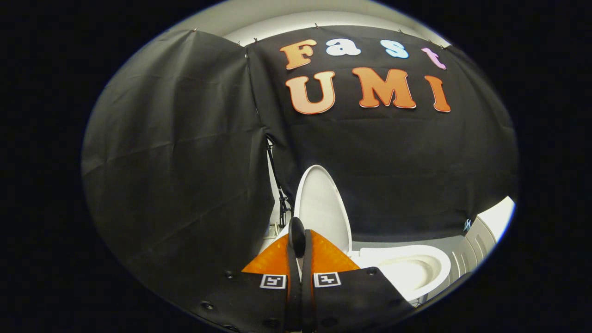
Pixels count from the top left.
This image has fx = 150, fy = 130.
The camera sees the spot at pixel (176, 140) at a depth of 19.1 inches.
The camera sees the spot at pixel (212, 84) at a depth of 23.7 inches.
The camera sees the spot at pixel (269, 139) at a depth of 44.2 inches.
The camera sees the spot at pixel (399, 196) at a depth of 35.5 inches.
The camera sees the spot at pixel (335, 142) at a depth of 36.8 inches.
